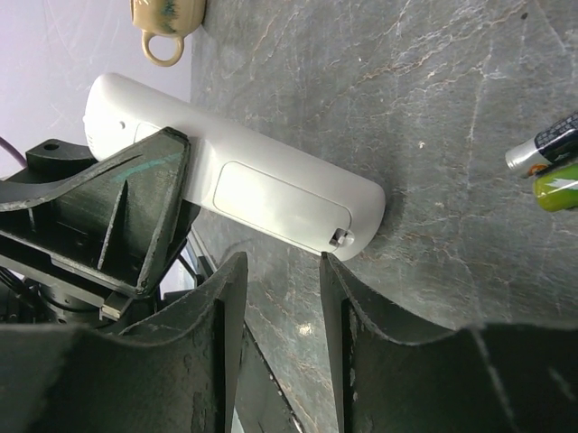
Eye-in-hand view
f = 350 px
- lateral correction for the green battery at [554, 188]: right
